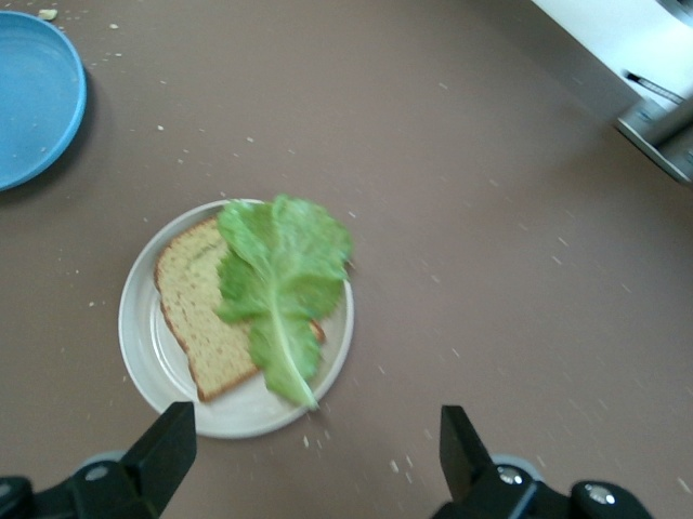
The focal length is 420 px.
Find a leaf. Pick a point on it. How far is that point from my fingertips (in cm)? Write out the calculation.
Where the fingertips would meet: at (321, 413), depth ~ 16.4 cm
Leaf: at (283, 273), depth ~ 34.8 cm
Ahead = object depth - fingertip depth = 34.8 - 16.4 = 18.4 cm
Right of the fingertips ~ -4.4 cm
Down from the fingertips ~ -5.0 cm
Straight-line distance = sqrt(ahead**2 + right**2 + down**2) = sqrt(18.4**2 + (-4.4)**2 + (-5.0)**2) = 19.6 cm
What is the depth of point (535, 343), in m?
0.362
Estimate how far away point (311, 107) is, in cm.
41.9
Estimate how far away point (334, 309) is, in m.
0.358
